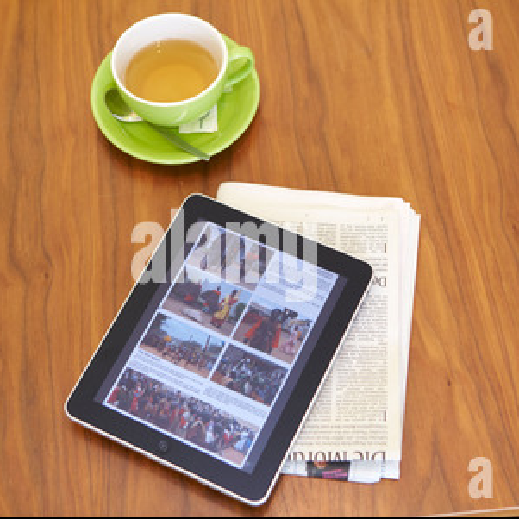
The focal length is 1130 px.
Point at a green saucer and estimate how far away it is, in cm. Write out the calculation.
Pixel: (154, 142)
Edge pixels: (97, 123), (252, 119)
Size in the image = √((252 − 97)² + (123 − 119)²) = 155 px
True size ≈ 15.3 cm
Depth = focal length × true size ÷ size in the image = 1130 × 15.3 ÷ 155 = 111.5 cm
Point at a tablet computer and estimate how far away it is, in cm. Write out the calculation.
Pixel: (221, 347)
Edge pixels: (145, 454), (300, 237)
Size in the image = √((300 − 145)² + (454 − 237)²) = 267 px
True size ≈ 24.5 cm
Depth = focal length × true size ÷ size in the image = 1130 × 24.5 ÷ 267 = 103.7 cm
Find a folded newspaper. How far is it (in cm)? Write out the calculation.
Pixel: (373, 338)
Edge pixels: (338, 193), (369, 480)
Size in the image = √((369 − 338)² + (480 − 193)²) = 289 px
True size ≈ 26.9 cm
Depth = focal length × true size ÷ size in the image = 1130 × 26.9 ÷ 289 = 105.2 cm
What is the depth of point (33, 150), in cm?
112.1
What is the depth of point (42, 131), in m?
1.128
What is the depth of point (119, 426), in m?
1.017
